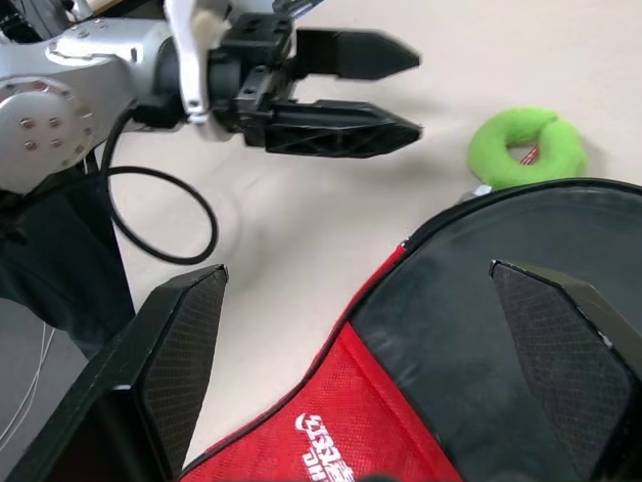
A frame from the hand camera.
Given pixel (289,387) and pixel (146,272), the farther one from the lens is pixel (146,272).
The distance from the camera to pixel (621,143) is twenty-four centimetres.
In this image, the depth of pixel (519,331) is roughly nine centimetres.
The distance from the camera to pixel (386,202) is twenty-eight centimetres.
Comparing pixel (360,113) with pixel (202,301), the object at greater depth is pixel (360,113).
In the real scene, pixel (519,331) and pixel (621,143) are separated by twenty-two centimetres, point to point.
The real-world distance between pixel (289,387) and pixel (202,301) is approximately fifteen centimetres.
